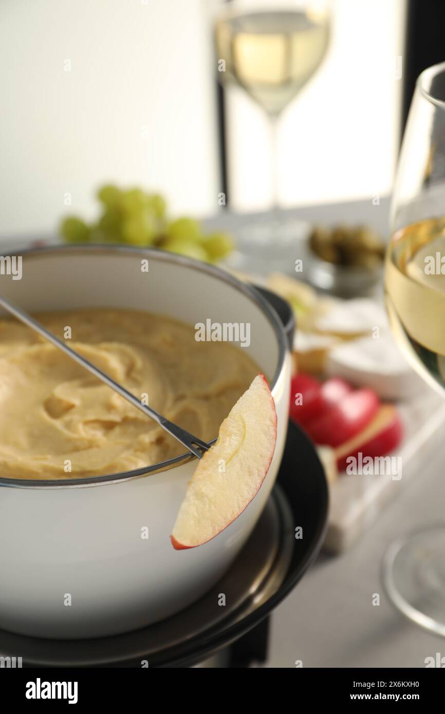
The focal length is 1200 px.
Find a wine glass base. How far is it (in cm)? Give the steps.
Pixel: (272, 243)
Edges: (238, 248), (307, 238)
Span in the image = √((307 - 238)² + (248 - 238)²) = 70 px
Actual span ≈ 5.4 cm
Distance from the camera = focal length × actual span / span in the image = 1200 × 5.4 / 70 = 92.6 cm
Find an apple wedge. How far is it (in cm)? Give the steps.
Pixel: (229, 468)
Edges: (183, 548), (269, 388)
Span in the image = √((269 - 183)² + (548 - 388)²) = 182 px
Actual span ≈ 7.8 cm
Distance from the camera = focal length × actual span / span in the image = 1200 × 7.8 / 182 = 51.4 cm
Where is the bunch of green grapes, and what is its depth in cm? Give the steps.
Pixel: (146, 226)
Edges: (66, 218), (233, 243)
Span in the image = √((233 - 66)² + (243 - 218)²) = 169 px
Actual span ≈ 12.3 cm
Distance from the camera = focal length × actual span / span in the image = 1200 × 12.3 / 169 = 87.3 cm
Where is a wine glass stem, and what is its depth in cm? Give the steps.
Pixel: (275, 164)
Edges: (274, 114), (275, 220)
Span in the image = √((275 - 274)² + (220 - 114)²) = 106 px
Actual span ≈ 8.3 cm
Distance from the camera = focal length × actual span / span in the image = 1200 × 8.3 / 106 = 94.0 cm
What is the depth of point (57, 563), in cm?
53.0
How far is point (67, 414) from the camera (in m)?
0.577
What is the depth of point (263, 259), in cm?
92.8
